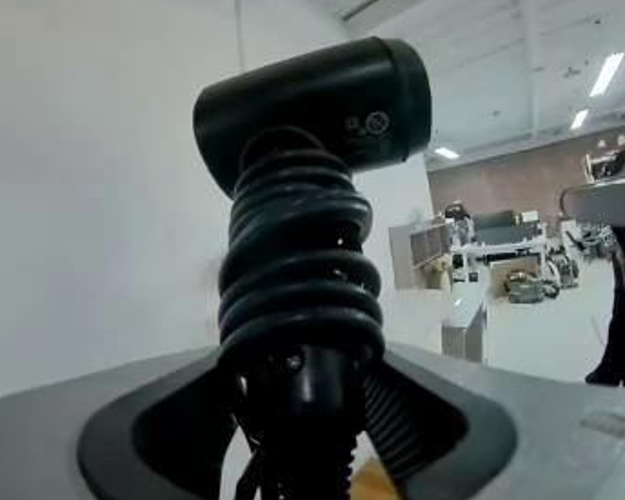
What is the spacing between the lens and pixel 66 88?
0.526 metres

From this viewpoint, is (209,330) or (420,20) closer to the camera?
(209,330)

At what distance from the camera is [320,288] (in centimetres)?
9.7

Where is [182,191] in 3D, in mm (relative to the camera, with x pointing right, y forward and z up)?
(-415, 806, 178)

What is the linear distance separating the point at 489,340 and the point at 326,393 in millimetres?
3308

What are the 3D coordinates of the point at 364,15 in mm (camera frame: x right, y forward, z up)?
(400, 1561, 1707)

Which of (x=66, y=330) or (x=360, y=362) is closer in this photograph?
(x=360, y=362)

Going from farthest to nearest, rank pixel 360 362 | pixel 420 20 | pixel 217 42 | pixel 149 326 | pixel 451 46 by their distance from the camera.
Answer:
pixel 451 46 → pixel 420 20 → pixel 217 42 → pixel 149 326 → pixel 360 362

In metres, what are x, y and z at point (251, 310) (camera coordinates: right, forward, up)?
(-0.021, 0.096, -0.022)

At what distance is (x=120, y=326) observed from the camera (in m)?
0.660

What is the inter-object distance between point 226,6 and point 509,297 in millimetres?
4649

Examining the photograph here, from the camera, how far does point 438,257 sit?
2.147 m

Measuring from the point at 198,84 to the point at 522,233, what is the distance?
4.711 m

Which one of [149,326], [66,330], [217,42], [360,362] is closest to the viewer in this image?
[360,362]

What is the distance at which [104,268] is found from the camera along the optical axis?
63.6 centimetres

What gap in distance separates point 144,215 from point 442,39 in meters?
2.802

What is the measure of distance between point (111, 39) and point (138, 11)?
0.177 m

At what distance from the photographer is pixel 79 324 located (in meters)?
0.581

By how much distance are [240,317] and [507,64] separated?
396.7 cm

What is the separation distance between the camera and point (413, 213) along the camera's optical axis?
2.138 metres

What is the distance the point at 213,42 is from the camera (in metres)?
0.878

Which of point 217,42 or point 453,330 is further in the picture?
point 453,330

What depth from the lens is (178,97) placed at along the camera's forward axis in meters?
0.788
